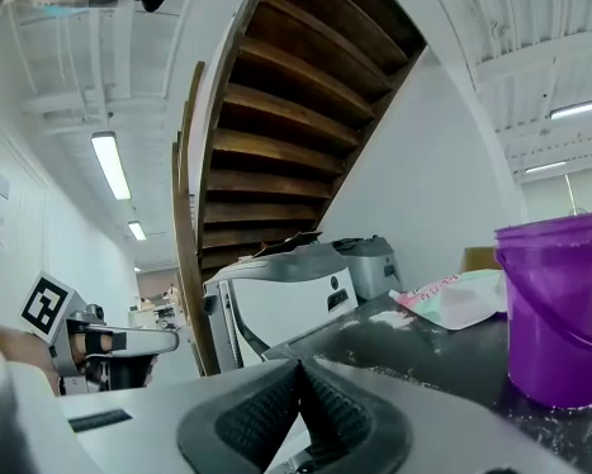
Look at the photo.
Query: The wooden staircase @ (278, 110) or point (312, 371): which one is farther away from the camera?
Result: wooden staircase @ (278, 110)
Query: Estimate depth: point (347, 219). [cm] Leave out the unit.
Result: 173.1
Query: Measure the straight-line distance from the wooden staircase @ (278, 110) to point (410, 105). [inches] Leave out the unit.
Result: 39.1
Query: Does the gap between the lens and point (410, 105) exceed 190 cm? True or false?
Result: false
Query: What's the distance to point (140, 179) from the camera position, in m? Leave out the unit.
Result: 2.280
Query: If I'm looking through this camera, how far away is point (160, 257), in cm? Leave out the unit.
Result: 434.0
